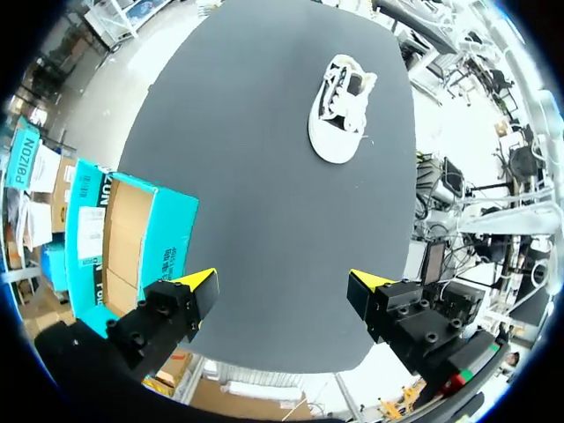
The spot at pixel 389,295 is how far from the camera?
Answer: Along the camera's viewing axis, the spot at pixel 389,295 is 2.5 inches out.
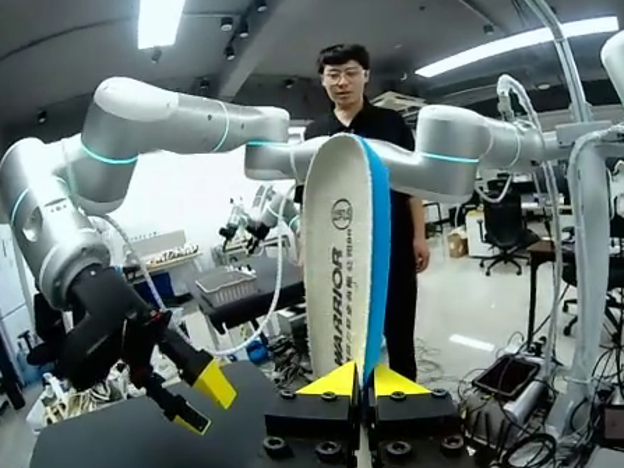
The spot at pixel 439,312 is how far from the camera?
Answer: Along the camera's viewing axis, the spot at pixel 439,312 is 94.9 inches out.
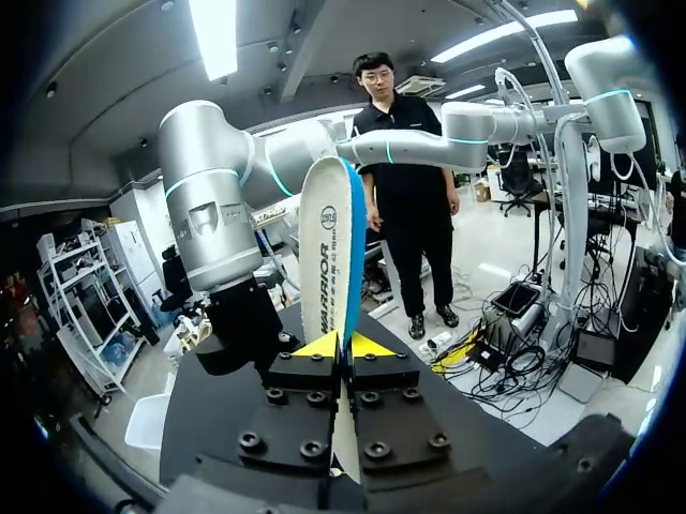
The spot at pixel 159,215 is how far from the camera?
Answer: Along the camera's viewing axis, the spot at pixel 159,215 is 142.5 inches out.
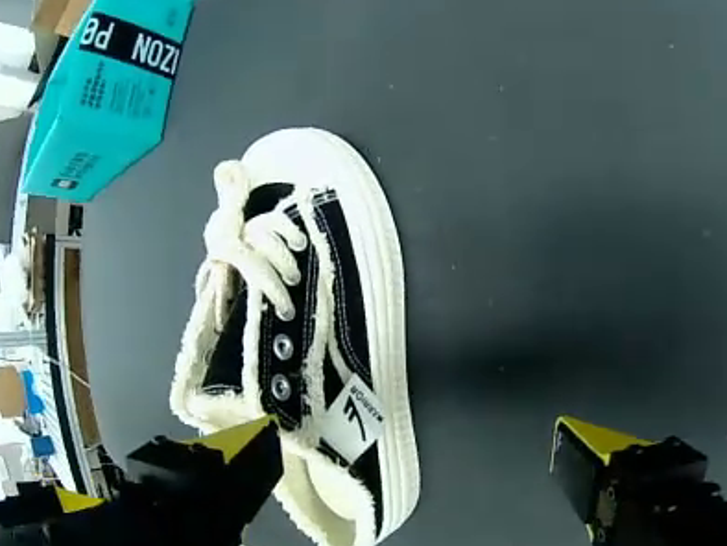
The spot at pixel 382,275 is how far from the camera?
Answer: Along the camera's viewing axis, the spot at pixel 382,275 is 8.3 inches out.
